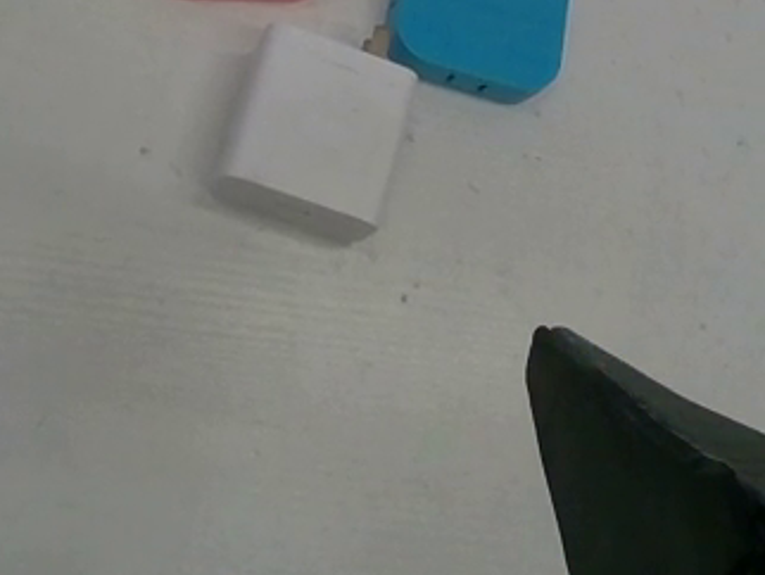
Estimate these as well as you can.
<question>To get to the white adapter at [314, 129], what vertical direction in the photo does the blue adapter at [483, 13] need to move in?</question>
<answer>down</answer>
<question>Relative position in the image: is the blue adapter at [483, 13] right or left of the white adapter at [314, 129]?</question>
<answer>right</answer>
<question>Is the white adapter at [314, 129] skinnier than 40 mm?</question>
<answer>nope</answer>
